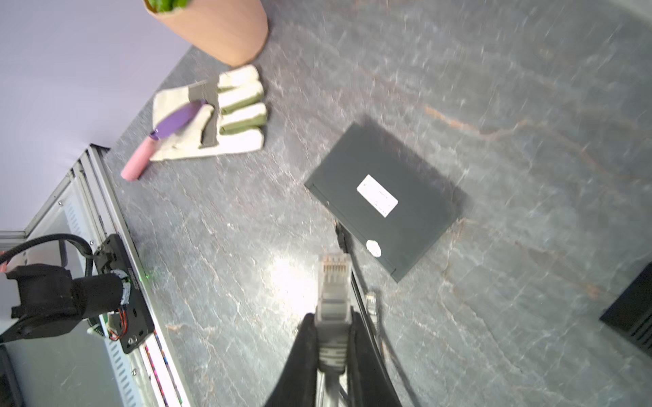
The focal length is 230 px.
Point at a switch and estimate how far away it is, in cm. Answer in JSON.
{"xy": [384, 204], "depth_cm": 26.4}
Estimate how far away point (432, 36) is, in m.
0.293
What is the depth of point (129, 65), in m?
0.427
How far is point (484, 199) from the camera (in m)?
0.254
